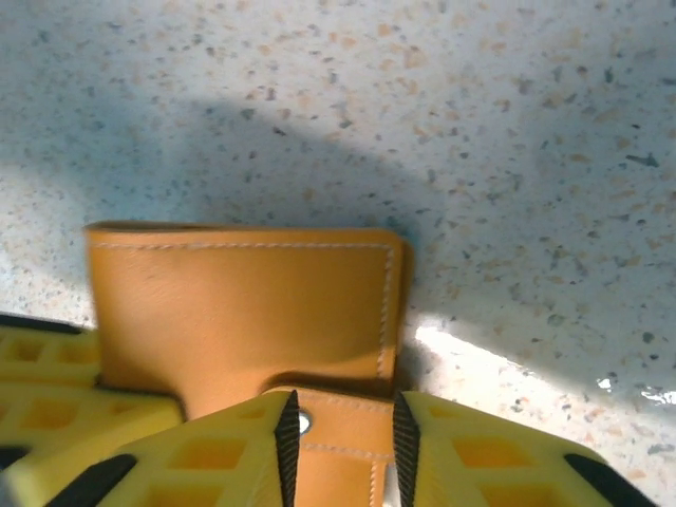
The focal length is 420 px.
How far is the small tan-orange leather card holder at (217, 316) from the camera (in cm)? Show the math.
Physical size ≈ 7.3 cm
Edges: (102, 360), (394, 369)
Size in pixels = sqrt((394 - 102)^2 + (369 - 360)^2) = 292 px
Depth = focal length * physical size / size in pixels = 420 * 7.3 / 292 = 10.5 cm
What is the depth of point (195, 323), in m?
0.101
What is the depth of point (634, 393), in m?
0.093
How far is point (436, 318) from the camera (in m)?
0.110
